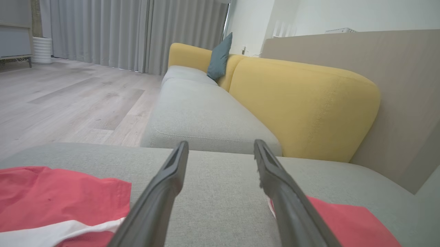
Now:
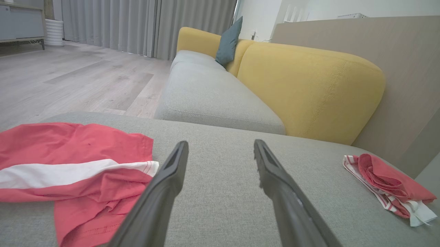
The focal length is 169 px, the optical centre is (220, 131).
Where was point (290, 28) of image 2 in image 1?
[279, 43]
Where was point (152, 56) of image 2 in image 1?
[144, 71]
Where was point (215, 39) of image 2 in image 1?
[206, 55]
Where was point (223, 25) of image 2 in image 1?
[214, 40]
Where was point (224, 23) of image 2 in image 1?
[214, 38]
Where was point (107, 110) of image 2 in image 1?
[94, 131]
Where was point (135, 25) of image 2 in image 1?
[126, 41]
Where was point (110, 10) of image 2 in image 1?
[100, 27]
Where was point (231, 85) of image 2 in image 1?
[224, 102]
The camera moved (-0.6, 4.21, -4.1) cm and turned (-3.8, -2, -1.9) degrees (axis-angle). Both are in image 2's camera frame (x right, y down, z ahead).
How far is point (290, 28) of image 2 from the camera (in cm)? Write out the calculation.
Match in image 1: (279, 43)
Lens distortion: small
Without the rotation = (279, 43) rotated by (3.8, 2, 1.9) degrees = (291, 29)
Disparity in x = 291 - 290 = 1 px, too small to triangulate
Depth by eye ~ 144.8 cm
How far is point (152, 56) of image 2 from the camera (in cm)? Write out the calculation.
Match in image 1: (144, 71)
Lens distortion: small
Without the rotation = (144, 71) rotated by (3.8, 2, 1.9) degrees = (151, 57)
Disparity in x = 151 - 152 = -1 px, too small to triangulate
Depth by eye ~ 327.3 cm
